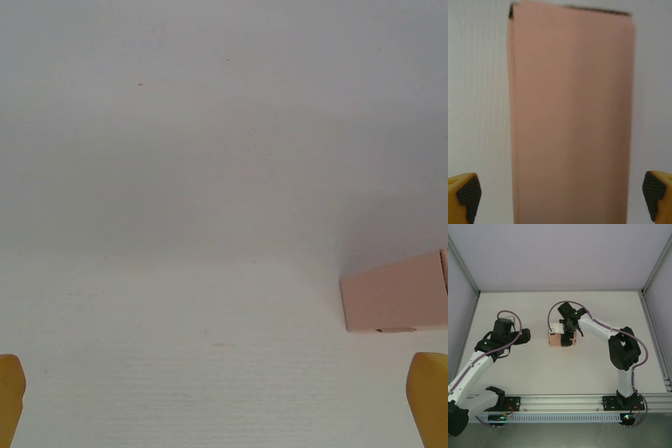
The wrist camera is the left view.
Seen from the wrist camera, the box at x=423, y=289 is offset from the fingertips by 11.9 centimetres to the right.
The forward offset of the box at x=423, y=289 from the gripper's fingertips along the approach axis is 10.6 centimetres.
